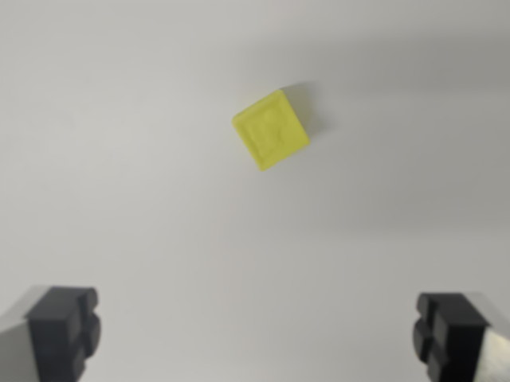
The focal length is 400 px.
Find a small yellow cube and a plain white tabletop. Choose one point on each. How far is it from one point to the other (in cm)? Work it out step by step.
Small yellow cube: at (271, 129), depth ~ 36.4 cm
Plain white tabletop: at (119, 159), depth ~ 42.5 cm
Offset in the image plane ~ 15.9 cm
Depth offset = 42.5 - 36.4 = 6.1 cm
Straight-line distance = sqrt(offset in the image plane**2 + depth offset**2) = sqrt(15.9**2 + 6.1**2) = 17.0 cm
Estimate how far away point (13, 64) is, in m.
0.400
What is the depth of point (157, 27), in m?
0.390
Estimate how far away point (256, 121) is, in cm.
36.3
